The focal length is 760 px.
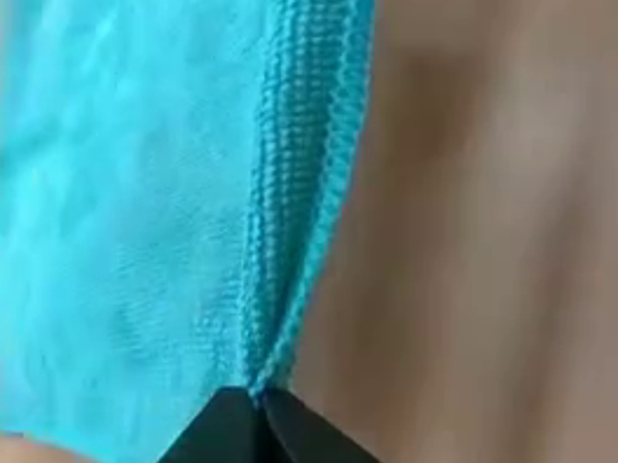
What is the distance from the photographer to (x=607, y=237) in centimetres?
28.2

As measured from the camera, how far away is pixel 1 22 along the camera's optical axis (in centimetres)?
32.2

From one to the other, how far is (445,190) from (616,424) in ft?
0.329

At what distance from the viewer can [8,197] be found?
0.305 m

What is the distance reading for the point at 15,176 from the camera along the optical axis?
0.305 meters

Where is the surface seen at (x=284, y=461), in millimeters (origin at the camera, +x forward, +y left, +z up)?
(82, 3, -25)

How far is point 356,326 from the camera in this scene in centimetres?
28.9

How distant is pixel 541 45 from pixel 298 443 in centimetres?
24.5

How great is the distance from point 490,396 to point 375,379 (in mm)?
40

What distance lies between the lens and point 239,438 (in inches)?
3.34

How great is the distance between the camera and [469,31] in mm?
301

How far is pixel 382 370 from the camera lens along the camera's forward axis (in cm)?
28.5

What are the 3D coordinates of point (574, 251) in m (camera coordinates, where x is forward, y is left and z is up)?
(0.283, -0.092, -0.008)

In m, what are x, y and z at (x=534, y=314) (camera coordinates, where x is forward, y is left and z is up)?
(0.281, -0.078, -0.030)

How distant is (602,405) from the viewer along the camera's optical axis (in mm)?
273
